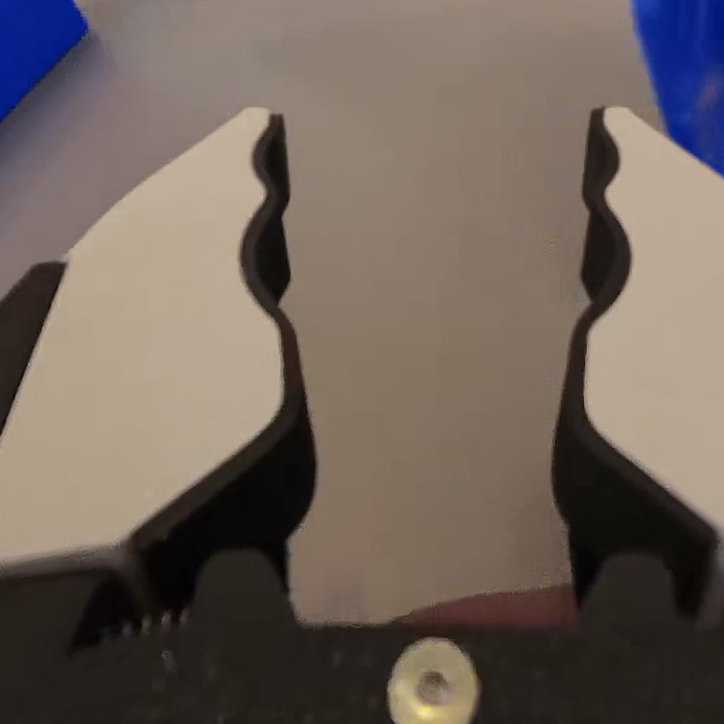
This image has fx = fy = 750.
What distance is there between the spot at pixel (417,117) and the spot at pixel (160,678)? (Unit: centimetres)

Approximately 28 cm.

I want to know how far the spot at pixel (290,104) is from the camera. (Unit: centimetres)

Approximately 36 cm.

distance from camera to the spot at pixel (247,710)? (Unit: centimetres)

Approximately 6 cm.

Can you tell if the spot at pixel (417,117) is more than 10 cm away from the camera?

Yes.

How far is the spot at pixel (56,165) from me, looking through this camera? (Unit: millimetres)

Approximately 435 mm.

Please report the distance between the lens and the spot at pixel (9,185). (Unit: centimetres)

Approximately 45 cm.

